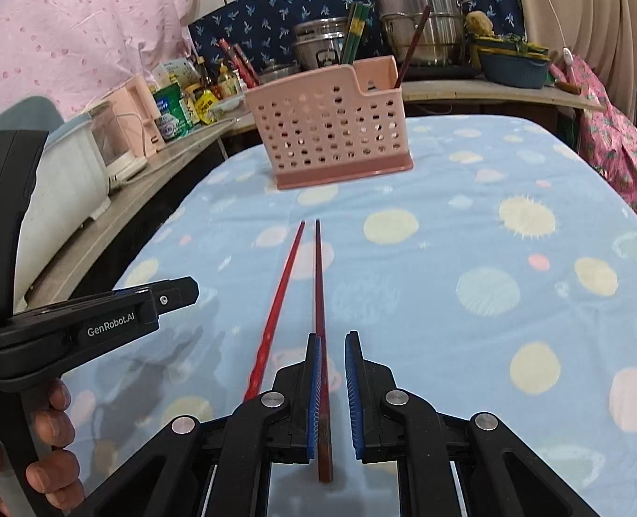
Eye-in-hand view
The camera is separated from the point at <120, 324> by 11 cm.
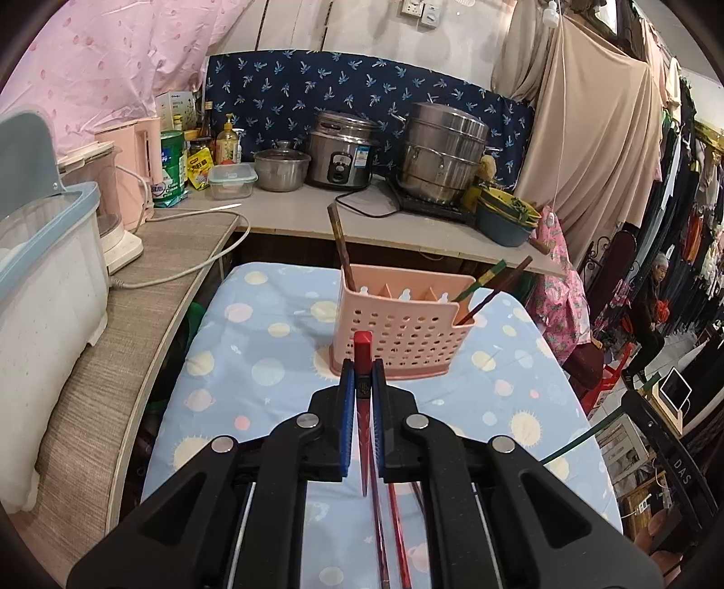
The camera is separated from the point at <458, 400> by 37 cm.
